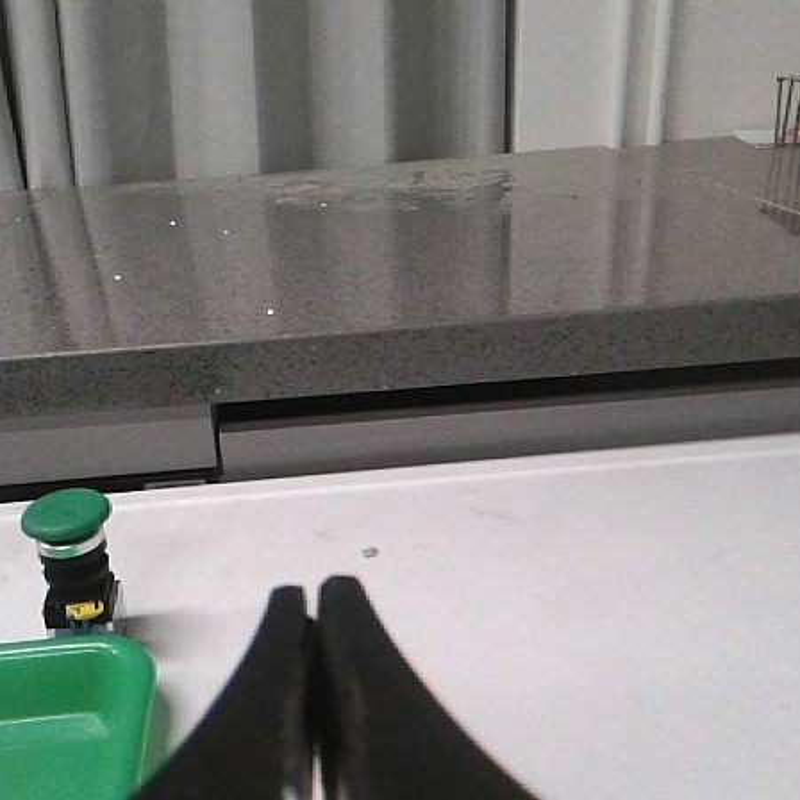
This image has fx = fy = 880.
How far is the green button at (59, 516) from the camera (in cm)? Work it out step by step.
Real size ≈ 3.7 cm
Edges: (24, 516), (108, 516)
Size in the image = 108 - 24 = 84 px
Depth = focal length × real size / size in the image = 880 × 3.7 / 84 = 38.8 cm
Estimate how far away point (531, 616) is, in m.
0.423
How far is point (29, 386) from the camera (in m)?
0.519
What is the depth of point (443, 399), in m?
0.563
